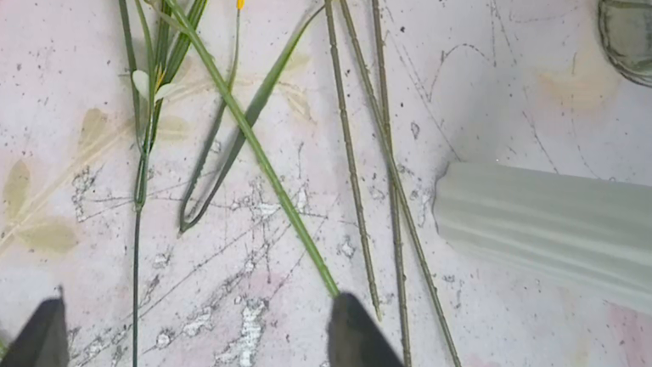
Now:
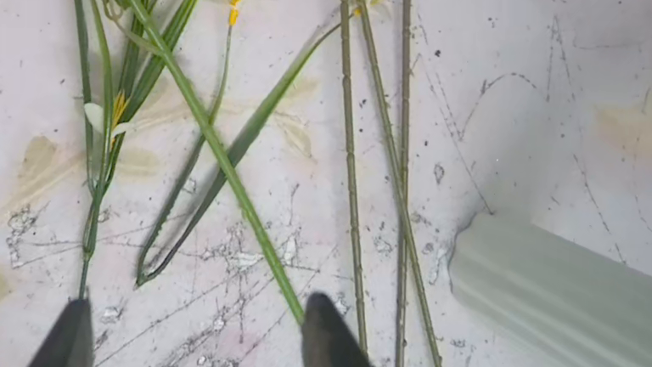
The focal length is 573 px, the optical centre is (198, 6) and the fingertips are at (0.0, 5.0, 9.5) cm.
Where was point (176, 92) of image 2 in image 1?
[200, 67]
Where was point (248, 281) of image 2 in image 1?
[270, 228]
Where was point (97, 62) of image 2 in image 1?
[139, 39]
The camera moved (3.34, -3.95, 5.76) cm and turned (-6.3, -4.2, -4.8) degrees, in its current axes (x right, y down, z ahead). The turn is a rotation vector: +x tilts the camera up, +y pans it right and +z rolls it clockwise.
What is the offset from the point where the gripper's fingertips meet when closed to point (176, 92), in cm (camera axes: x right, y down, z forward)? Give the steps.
Match in image 1: (200, 67)
Lens distortion: small
With the camera's turn undone = (200, 67) rotated by (6.3, 4.2, 4.8) degrees = (239, 6)
Disparity in y = 6 − 92 = -86 px
Pixels from centre = 6 − 6 = 0 px
Depth = (focal length × move down − pixels from centre × move ahead) ÷ disparity = (573 × (-3.95) − 0 × 5.76) ÷ (-86) = (-2263.35 − 0) ÷ (-86) = -2263.35 ÷ (-86) = 26.3 cm
Right of the camera ≈ -1.0 cm
Down from the camera ≈ 3.7 cm
From the fingertips = (right, down, depth) − fingertips = (-1.0, 3.7, 26.3) − (0.0, 5.0, 9.5) = (-1.0, -1.3, 16.8) cm
Between the fingers? no
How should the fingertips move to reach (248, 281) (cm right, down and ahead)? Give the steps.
Match in image 1: (270, 228)
Lens distortion: small
With the camera's turn undone = (270, 228) rotated by (6.3, 4.2, 4.8) degrees = (294, 167)
Disparity in y = 167 − 281 = -114 px
Pixels from centre = 167 − 6 = 161 px
Depth = (focal length × move down − pixels from centre × move ahead) ÷ disparity = (573 × (-3.95) − 161 × 5.76) ÷ (-114) = (-2263.35 − 927.36) ÷ (-114) = -3190.71 ÷ (-114) = 28.0 cm
Right of the camera ≈ 2.4 cm
Down from the camera ≈ 12.6 cm
From the fingertips = (right, down, depth) − fingertips = (2.4, 12.6, 28.0) − (0.0, 5.0, 9.5) = (2.4, 7.6, 18.5) cm
Between the fingers? no
